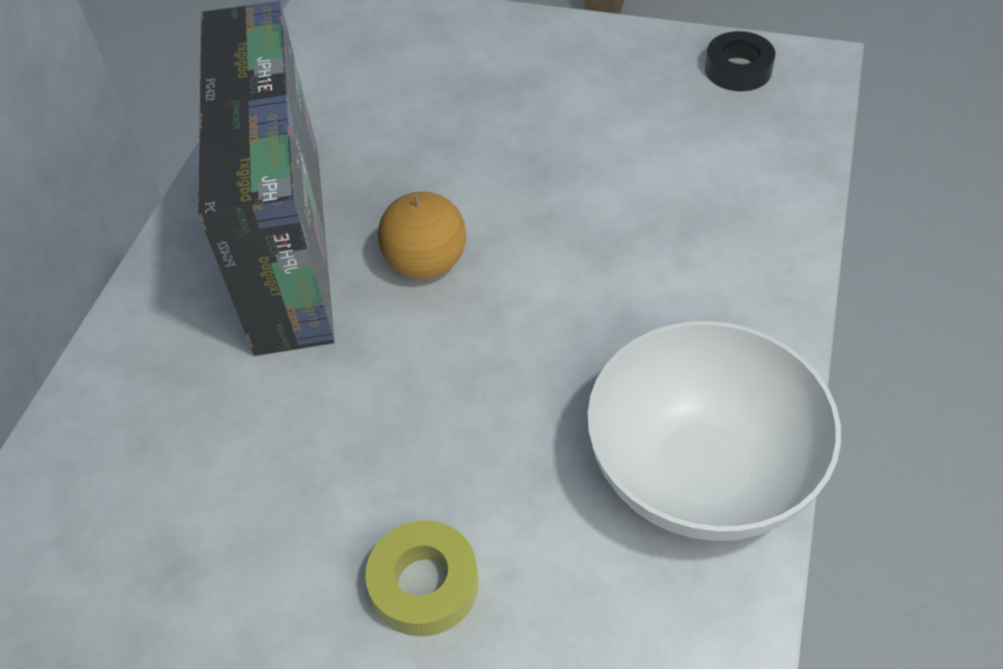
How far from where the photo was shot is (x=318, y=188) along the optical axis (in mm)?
828

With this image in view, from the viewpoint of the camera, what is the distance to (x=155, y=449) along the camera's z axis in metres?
0.71

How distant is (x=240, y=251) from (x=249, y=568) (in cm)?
19.6

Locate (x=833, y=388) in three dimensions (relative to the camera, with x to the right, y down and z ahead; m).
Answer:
(0.480, 0.078, 1.541)

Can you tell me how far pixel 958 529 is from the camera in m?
1.40

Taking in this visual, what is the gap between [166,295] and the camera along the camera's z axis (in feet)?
2.60

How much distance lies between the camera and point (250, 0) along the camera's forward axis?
7.220ft

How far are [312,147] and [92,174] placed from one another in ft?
1.73

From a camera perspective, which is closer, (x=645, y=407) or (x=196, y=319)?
(x=645, y=407)

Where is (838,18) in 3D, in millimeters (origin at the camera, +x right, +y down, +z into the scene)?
(652, -612, 2065)

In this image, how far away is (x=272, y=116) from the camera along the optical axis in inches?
27.16

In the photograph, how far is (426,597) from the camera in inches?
24.21

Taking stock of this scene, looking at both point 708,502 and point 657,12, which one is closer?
point 708,502

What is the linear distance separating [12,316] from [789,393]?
0.85 meters

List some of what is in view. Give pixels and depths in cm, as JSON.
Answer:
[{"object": "box", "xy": [262, 179], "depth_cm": 65.4}, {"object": "bowl", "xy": [713, 430], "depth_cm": 69.2}]

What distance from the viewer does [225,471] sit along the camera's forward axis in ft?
2.28

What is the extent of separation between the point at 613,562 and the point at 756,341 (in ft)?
0.55

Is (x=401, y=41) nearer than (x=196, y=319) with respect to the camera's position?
No
